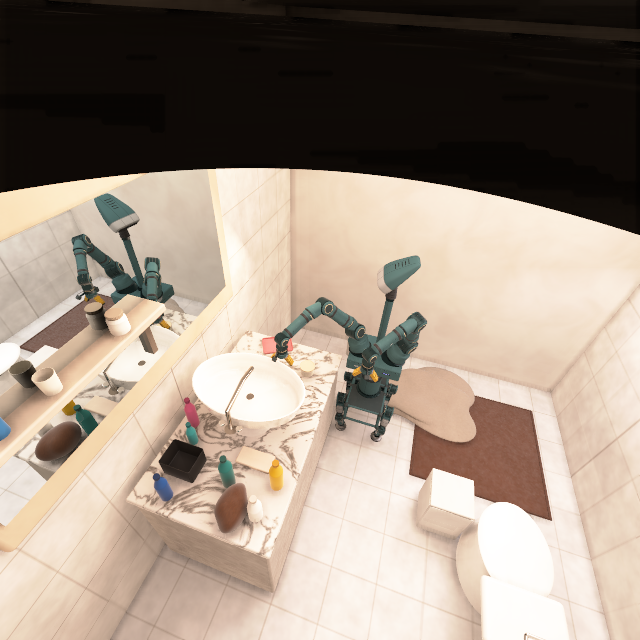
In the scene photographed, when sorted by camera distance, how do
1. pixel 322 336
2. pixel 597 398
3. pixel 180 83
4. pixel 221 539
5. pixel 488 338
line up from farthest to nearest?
pixel 322 336
pixel 488 338
pixel 597 398
pixel 221 539
pixel 180 83

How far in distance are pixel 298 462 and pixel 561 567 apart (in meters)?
2.018

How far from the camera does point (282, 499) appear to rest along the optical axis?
174.7cm

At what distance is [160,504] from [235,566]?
644 mm

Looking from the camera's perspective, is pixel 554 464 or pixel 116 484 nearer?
pixel 116 484

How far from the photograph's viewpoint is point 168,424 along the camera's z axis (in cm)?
199.0

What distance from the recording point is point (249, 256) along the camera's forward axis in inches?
97.92

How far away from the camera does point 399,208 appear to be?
9.061 ft

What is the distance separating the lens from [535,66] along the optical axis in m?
0.083

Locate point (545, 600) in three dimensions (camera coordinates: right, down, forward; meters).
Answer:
(1.184, 1.473, 1.798)

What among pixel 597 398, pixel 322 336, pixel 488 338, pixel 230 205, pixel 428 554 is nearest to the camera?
pixel 230 205

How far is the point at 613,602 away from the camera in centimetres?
210.1

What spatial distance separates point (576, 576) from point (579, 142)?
331.6cm

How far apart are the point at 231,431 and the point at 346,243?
196.2cm

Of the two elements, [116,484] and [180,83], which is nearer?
[180,83]

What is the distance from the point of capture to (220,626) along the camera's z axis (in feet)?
6.592

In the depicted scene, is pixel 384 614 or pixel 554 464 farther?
pixel 554 464

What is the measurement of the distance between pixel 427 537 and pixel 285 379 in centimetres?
157.0

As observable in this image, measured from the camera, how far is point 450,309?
3205 millimetres

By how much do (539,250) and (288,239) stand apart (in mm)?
2076

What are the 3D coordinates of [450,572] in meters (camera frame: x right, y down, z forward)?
(0.865, 1.674, 2.269)

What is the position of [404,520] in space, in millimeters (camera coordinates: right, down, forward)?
(615, 1459, 2492)

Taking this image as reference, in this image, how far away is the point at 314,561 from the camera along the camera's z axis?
2.274 metres
